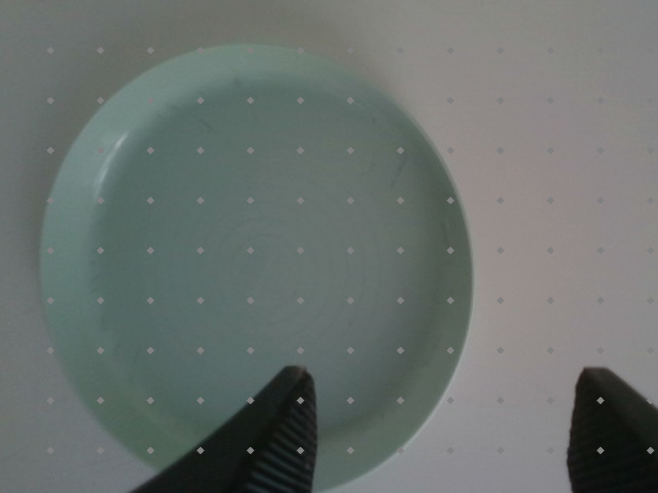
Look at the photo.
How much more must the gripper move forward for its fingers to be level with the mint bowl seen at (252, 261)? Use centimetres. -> 15.9 cm.
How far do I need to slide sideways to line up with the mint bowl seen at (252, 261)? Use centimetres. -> Left: 7.7 cm.
